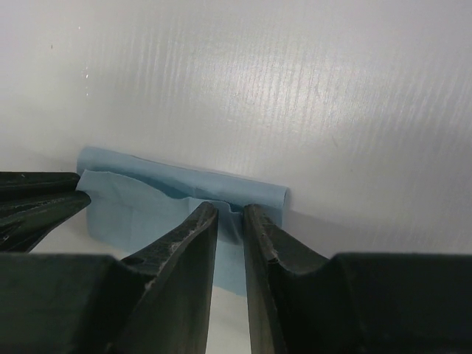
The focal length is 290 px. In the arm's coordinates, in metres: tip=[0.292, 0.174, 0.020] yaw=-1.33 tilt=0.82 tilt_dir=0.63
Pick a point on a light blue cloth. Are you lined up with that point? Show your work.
Light blue cloth: at (143, 198)
Going straight down, the gripper lands at: (235, 207)
Gap right in the picture ≈ -0.062 m
Gap up in the picture ≈ -0.001 m
Picture right, in the arm's axes = (cos(yaw), sin(yaw)) = (cos(-1.33), sin(-1.33)) = (0.238, -0.971)
Picture up, in the arm's axes = (-sin(yaw), cos(yaw)) = (0.971, 0.238)
Move = gap right · picture right + gap up · picture up = -0.062 · (0.238, -0.971) + (-0.001) · (0.971, 0.238) = (-0.016, 0.060) m
New position = tip + move = (0.292, 0.174) + (-0.016, 0.060) = (0.276, 0.234) m
Length of the move = √((-0.016)² + 0.060²) = 0.062 m
Lined up (within 0.02 m)? 0.062 ≥ 0.02, so no
